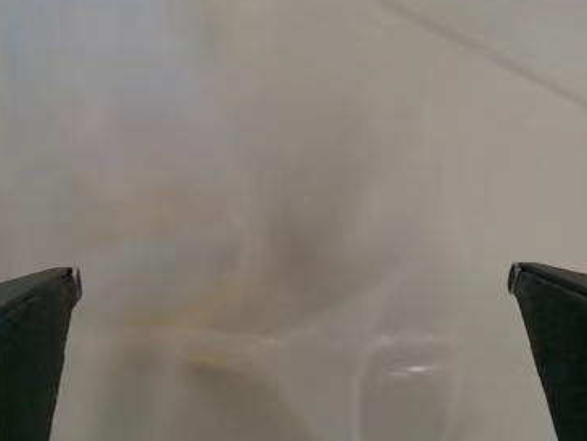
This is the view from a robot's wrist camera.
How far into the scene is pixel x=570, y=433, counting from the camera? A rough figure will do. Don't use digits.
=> eighty-four millimetres
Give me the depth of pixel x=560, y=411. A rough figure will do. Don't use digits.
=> eighty-seven millimetres
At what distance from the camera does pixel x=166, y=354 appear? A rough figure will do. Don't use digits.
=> one hundred ninety millimetres
